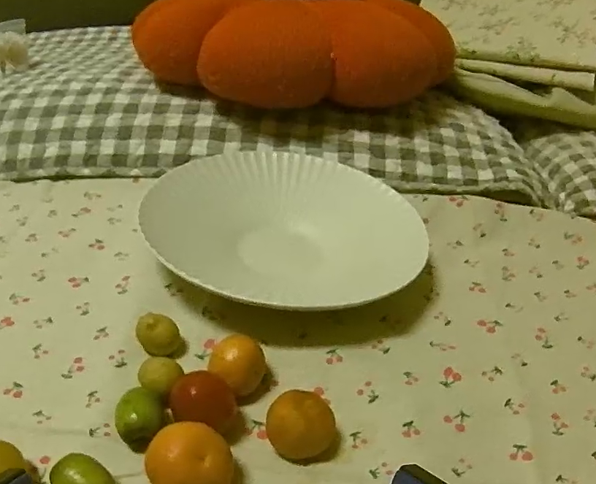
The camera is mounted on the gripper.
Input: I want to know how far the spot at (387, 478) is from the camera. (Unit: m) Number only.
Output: 0.252
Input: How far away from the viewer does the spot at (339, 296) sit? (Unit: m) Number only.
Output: 0.348
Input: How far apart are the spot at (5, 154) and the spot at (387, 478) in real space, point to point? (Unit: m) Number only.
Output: 0.470
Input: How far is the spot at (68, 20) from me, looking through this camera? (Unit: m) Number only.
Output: 0.919
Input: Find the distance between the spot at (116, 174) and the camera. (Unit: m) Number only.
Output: 0.496
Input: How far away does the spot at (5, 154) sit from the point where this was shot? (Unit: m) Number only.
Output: 0.496
